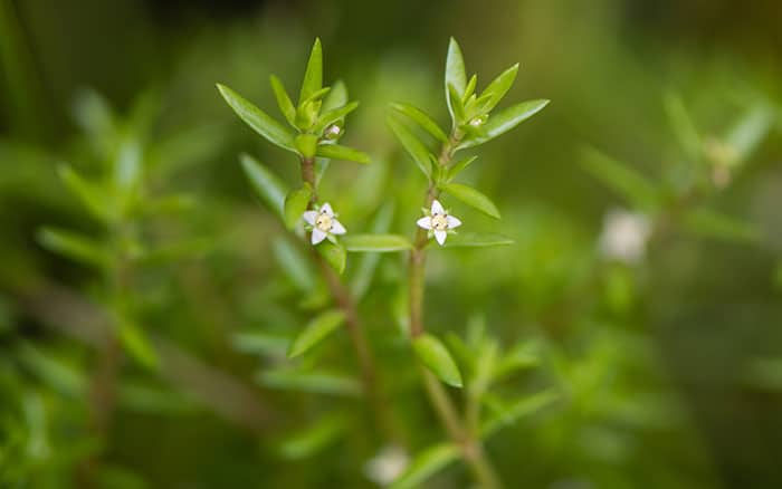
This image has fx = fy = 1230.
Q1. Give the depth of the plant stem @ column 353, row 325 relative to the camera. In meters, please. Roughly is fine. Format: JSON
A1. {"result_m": 0.10}

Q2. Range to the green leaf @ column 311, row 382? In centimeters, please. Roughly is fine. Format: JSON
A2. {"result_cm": 10}

